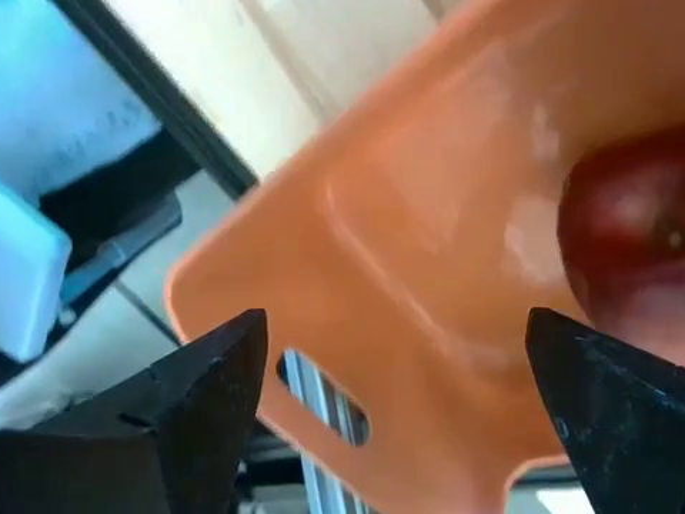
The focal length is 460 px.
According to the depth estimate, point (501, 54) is 14.2 centimetres from the camera.
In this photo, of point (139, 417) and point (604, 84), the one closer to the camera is point (139, 417).
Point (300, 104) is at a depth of 18.1 centimetres.
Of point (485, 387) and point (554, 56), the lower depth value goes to point (554, 56).
